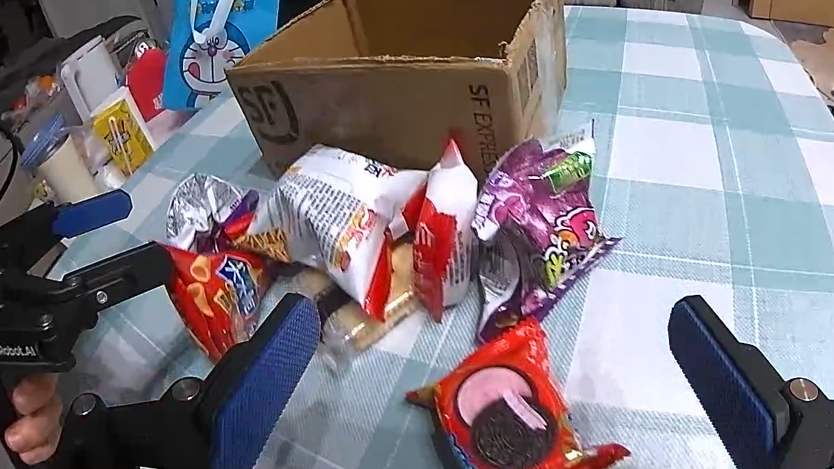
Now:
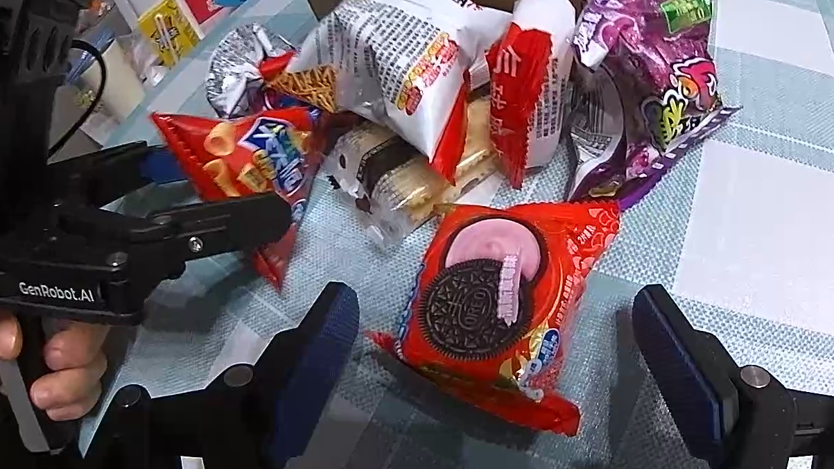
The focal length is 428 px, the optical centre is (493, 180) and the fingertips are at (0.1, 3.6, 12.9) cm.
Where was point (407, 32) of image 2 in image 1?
[335, 204]
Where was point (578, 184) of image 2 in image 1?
[486, 319]
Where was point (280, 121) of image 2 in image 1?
[241, 260]
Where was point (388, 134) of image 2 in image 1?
[329, 280]
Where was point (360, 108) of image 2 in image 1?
[306, 260]
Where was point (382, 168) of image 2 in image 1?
[329, 308]
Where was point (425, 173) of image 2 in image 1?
[361, 314]
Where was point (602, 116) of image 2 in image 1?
[503, 262]
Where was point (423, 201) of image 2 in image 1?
[365, 334]
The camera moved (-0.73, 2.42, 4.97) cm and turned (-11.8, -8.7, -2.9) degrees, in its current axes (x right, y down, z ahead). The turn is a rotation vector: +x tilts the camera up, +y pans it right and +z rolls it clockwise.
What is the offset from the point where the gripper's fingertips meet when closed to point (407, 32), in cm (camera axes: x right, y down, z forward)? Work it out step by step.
Match in image 1: (335, 204)
Lens distortion: too large to triangulate
Depth ≈ 15.0 cm
Right of the camera ≈ -3.2 cm
Down from the camera ≈ -5.5 cm
From the fingertips = (right, down, depth) - fingertips = (-3.2, -5.5, 15.0) - (0.1, 3.6, 12.9) = (-3.3, -9.1, 2.1) cm
Would the fingertips close on that exact spot? no
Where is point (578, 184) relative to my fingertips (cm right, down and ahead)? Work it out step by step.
Match in image 1: (486, 319)
Lens distortion: too large to triangulate
Depth ≈ 16.1 cm
Right of the camera = (x - centre x) · depth / focal length = (578 - 493) · 16.1 / 428 = 3.2 cm
Down from the camera = (y - centre y) · depth / focal length = (184 - 180) · 16.1 / 428 = 0.2 cm
From the fingertips = (right, down, depth) - fingertips = (3.2, 0.2, 16.1) - (0.1, 3.6, 12.9) = (3.1, -3.4, 3.2) cm
Would the fingertips close on that exact spot? no
